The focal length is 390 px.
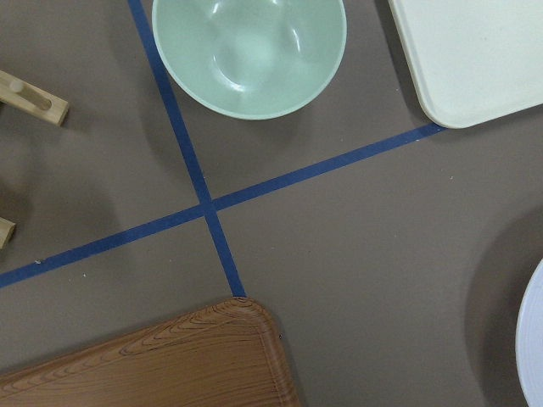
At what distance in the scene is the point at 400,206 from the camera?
1.128ft

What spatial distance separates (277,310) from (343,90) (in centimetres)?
19.6

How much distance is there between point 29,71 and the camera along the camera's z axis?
30.7 centimetres

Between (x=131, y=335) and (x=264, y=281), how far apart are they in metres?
0.11

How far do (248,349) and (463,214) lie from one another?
0.22 m

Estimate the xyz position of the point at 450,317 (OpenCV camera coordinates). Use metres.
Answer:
(0.158, 0.099, 0.347)

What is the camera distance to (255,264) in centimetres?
32.8

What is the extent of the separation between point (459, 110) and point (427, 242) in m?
0.12

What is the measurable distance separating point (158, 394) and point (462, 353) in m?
0.26

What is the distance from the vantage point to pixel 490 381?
351 millimetres

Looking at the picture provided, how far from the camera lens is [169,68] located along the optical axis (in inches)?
10.43

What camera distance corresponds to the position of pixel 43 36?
0.31m

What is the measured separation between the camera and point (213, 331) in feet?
1.02

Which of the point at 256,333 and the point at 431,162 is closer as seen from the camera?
the point at 256,333

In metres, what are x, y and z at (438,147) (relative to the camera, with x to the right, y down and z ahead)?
(0.147, -0.051, 0.348)

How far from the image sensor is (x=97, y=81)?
1.029 feet

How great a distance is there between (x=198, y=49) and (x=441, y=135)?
0.22m

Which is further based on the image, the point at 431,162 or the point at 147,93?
the point at 431,162

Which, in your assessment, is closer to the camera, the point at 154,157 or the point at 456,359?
the point at 154,157

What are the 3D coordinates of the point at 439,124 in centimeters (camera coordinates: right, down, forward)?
(14.5, -7.0, 33.9)

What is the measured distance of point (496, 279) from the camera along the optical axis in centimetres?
35.3
